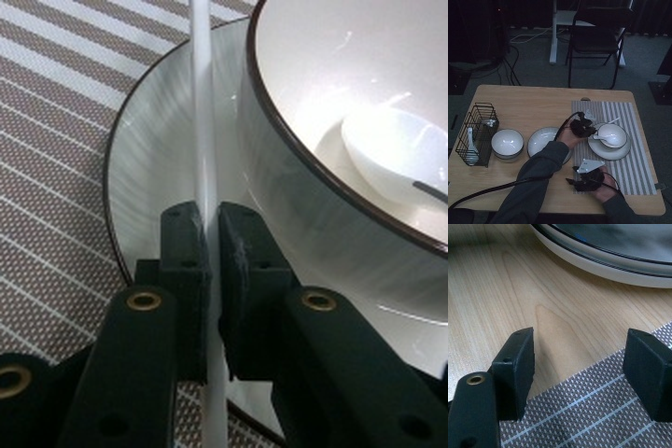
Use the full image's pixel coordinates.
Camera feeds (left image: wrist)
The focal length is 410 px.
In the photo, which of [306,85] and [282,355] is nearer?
[282,355]

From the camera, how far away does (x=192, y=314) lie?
0.08 m

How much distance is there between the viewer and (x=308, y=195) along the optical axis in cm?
8.6

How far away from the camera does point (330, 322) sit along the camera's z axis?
0.229ft

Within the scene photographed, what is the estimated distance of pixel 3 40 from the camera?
19.0cm

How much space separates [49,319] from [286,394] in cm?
8.7

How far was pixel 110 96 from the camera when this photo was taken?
18.2 cm

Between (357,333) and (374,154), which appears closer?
(357,333)

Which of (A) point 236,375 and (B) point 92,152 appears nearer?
(A) point 236,375

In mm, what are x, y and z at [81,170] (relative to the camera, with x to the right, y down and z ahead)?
(-58, -22, 159)

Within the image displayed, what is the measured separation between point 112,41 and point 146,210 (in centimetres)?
11.7

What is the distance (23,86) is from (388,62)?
0.15 m

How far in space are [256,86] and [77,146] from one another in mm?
102

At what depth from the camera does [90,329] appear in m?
0.13

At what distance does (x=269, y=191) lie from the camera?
0.10 metres

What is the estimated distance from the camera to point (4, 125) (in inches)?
6.46

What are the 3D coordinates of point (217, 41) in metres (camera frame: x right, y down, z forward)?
(-0.003, -0.074, 0.165)
